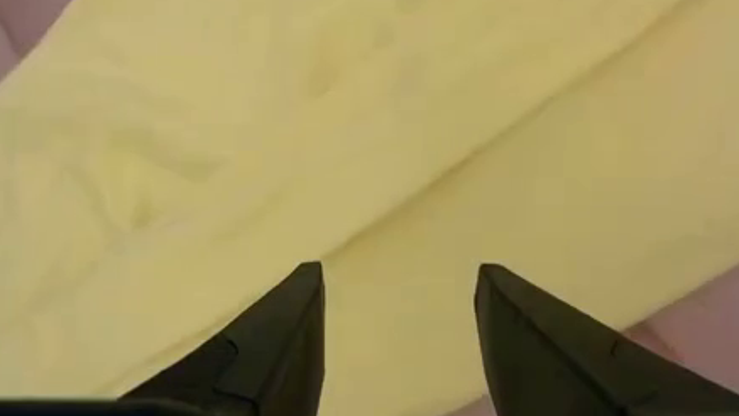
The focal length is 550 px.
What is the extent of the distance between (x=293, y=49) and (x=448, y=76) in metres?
0.065

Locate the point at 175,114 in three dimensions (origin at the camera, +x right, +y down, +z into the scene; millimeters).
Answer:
(-84, -40, 232)

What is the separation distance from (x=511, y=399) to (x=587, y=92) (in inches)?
4.70

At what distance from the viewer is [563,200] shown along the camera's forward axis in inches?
6.91

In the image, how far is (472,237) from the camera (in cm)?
18.4

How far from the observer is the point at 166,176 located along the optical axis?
229 mm

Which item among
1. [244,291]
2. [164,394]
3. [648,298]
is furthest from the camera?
[244,291]

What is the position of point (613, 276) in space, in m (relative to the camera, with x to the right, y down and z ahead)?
(0.073, 0.020, 0.168)

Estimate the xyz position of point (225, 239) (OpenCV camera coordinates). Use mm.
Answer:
(-57, 12, 215)

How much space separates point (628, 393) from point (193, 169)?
7.67 inches

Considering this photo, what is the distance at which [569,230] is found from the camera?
174 millimetres

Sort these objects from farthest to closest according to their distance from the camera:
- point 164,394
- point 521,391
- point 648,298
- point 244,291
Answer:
point 244,291 > point 648,298 > point 521,391 > point 164,394

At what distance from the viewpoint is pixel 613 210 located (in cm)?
17.0

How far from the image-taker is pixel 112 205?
0.777 ft

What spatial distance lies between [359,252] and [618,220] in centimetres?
8.4

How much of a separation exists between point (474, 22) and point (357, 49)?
1.73 inches

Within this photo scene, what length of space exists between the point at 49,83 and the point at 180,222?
0.110m

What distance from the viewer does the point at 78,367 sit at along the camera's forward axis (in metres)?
0.232

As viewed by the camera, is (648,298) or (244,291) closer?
(648,298)

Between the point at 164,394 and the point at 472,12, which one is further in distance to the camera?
the point at 472,12

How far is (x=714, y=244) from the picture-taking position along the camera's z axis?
0.160 meters

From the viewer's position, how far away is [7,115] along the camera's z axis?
0.267 meters

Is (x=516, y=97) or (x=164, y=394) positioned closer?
(x=164, y=394)
